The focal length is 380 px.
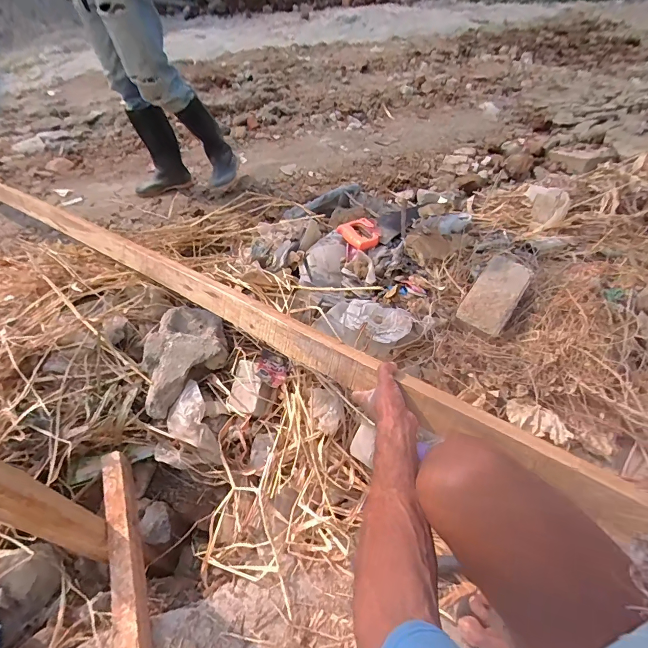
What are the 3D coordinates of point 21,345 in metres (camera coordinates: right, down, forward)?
(-0.657, 0.047, 0.819)

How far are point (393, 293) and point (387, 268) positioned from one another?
0.300 feet

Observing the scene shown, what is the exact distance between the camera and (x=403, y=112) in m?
2.415

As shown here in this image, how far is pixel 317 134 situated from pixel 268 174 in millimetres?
495

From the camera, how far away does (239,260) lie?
1142 mm

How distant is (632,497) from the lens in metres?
0.445

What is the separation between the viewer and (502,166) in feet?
6.520

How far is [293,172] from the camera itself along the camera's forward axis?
1.815 metres

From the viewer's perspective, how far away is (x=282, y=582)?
675 mm

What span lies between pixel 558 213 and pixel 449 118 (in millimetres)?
1662

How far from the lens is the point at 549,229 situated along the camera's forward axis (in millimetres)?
1144

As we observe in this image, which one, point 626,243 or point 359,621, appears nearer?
point 359,621

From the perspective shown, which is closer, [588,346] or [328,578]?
[328,578]

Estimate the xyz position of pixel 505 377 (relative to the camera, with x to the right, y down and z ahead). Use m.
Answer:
(0.400, 0.118, 0.828)

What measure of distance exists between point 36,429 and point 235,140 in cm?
177.4

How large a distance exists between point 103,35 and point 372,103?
1.620 meters

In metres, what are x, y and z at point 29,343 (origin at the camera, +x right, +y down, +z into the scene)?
(-0.649, 0.042, 0.830)

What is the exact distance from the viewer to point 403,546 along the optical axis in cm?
36.2

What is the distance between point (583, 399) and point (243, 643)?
2.623 ft

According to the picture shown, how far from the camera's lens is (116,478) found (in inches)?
30.26

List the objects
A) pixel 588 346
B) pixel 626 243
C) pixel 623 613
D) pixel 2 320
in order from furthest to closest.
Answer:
pixel 626 243 → pixel 2 320 → pixel 588 346 → pixel 623 613

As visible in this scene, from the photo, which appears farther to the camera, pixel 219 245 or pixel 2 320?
pixel 219 245

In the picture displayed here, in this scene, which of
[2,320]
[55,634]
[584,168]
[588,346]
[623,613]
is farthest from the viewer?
[584,168]
